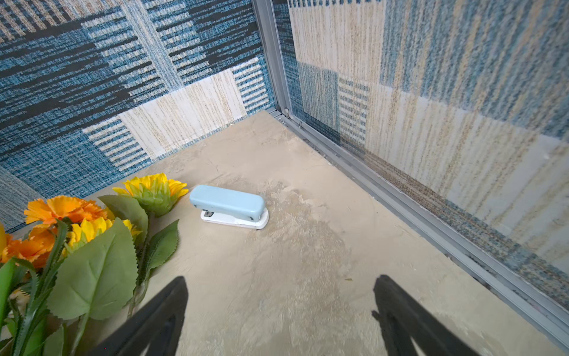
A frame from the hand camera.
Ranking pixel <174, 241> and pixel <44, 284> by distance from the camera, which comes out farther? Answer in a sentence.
The farther one is pixel <174, 241>.
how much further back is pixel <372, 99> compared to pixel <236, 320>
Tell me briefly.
Around 8.4 cm, I think.
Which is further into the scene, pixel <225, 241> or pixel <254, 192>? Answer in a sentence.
Pixel <254, 192> is further away.
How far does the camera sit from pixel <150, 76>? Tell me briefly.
Maybe 40.6 cm.
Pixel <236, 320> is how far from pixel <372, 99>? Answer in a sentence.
They're about 31.1 cm apart.
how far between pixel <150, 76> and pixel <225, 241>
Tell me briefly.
Close to 35.6 cm.
